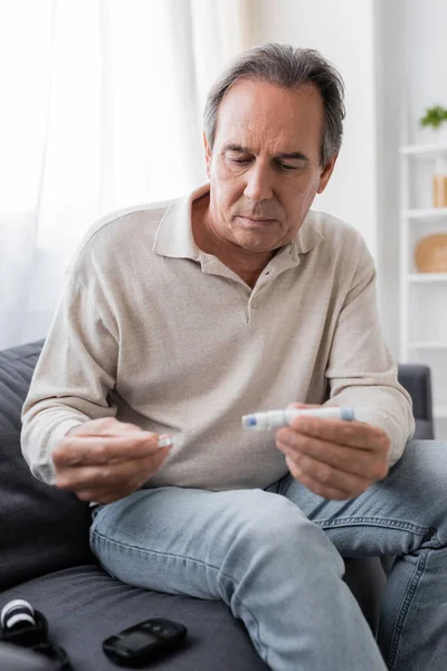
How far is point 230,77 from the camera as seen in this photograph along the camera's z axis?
1378 mm

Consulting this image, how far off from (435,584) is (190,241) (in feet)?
2.19

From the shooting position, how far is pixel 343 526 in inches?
51.8

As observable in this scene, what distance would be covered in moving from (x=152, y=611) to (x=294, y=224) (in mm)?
669

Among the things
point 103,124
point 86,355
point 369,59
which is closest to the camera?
point 86,355

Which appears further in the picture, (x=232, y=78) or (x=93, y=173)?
(x=93, y=173)

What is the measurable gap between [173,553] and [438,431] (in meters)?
2.75

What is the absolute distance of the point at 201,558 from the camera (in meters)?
1.14

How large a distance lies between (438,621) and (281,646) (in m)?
0.33

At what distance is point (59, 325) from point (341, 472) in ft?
1.70

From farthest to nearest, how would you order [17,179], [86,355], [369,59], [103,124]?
[369,59] > [103,124] > [17,179] > [86,355]

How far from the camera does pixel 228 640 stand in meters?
1.06

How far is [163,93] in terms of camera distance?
254 cm

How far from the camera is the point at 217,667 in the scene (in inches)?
39.5

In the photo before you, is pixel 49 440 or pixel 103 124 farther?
pixel 103 124

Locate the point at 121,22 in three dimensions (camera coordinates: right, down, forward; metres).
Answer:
(-0.29, -0.88, 2.33)

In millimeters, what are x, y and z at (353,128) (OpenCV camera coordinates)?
(529, -842, 3359)

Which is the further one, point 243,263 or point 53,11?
point 53,11

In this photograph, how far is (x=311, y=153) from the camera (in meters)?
1.38

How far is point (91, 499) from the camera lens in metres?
1.14

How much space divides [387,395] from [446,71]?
2651mm

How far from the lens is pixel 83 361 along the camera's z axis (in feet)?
4.28

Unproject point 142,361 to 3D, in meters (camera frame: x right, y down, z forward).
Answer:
(-0.13, 0.04, 1.36)
